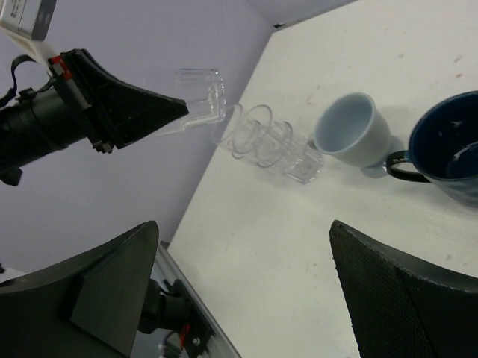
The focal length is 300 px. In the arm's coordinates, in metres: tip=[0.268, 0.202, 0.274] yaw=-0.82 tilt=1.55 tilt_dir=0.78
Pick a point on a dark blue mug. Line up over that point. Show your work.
Dark blue mug: pixel (442, 152)
Where the gripper would land: (444, 309)
Error right in the image ≈ 0.067 m
Error up in the image ≈ 0.142 m
Image right, in the arm's axes = (cos(yaw), sin(yaw)) = (cos(-0.82), sin(-0.82)) = (0.682, -0.731)
Image up, in the arm's axes = (-sin(yaw), cos(yaw)) = (0.731, 0.682)
Move = error right × image right + error up × image up = 0.067 × (0.682, -0.731) + 0.142 × (0.731, 0.682) = (0.149, 0.048) m
New position = tip + move = (0.268, 0.202) + (0.149, 0.048) = (0.417, 0.250) m
Distance to move = √(0.149² + 0.048²) = 0.157 m
Lined up already (within 0.02 m)? 0.157 ≥ 0.02, so no
